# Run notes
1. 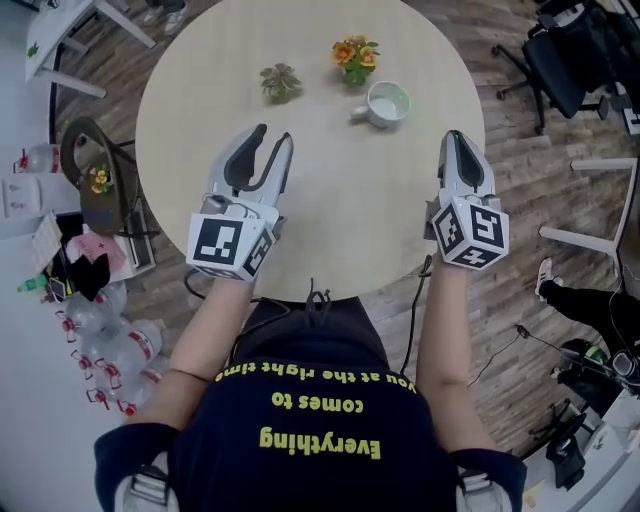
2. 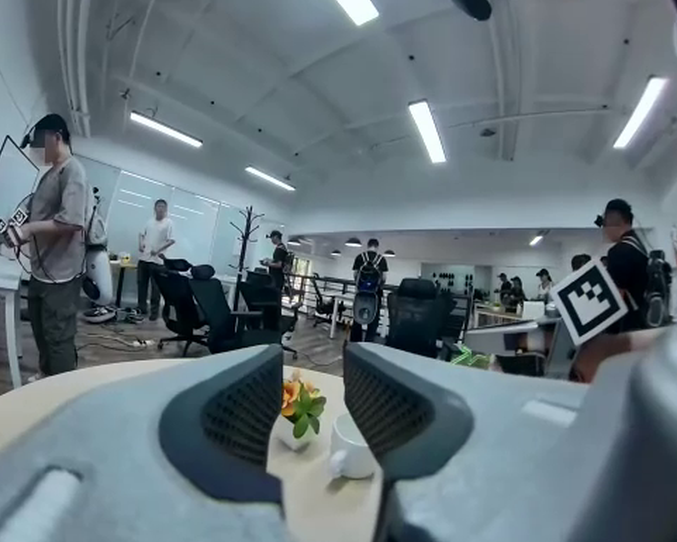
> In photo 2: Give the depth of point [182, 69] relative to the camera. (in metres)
1.79
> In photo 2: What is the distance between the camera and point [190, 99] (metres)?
2.35
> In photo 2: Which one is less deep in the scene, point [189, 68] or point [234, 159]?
point [189, 68]
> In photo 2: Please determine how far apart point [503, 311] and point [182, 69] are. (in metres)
6.71
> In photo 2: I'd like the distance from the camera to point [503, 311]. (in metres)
3.49
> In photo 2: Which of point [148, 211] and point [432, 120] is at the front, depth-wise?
point [432, 120]
